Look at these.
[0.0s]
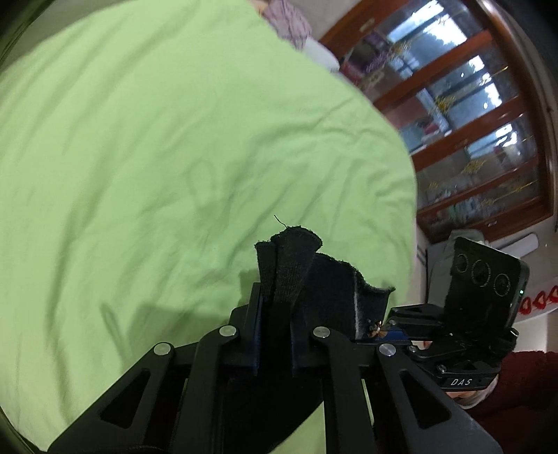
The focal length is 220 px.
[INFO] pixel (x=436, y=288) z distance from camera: 74.0 inches.
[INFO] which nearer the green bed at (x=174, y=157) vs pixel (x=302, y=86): The green bed at (x=174, y=157).
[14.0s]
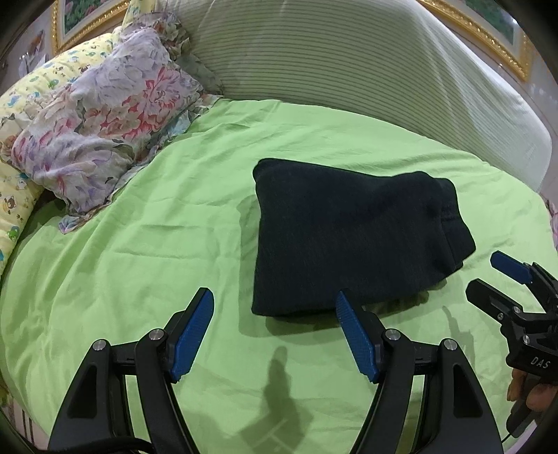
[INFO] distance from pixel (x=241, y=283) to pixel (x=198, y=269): 2.0 inches.
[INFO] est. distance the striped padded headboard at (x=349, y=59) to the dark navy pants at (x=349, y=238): 15.6 inches.
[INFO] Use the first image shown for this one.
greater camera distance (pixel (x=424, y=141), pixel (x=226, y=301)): Pixel (x=424, y=141).
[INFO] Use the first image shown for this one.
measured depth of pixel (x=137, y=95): 5.9 inches.
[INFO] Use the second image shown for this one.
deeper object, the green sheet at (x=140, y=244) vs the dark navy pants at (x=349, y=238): The green sheet.
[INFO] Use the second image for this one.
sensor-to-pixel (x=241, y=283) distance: 8.8 inches.
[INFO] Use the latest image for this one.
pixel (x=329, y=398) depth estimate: 6.0 inches.
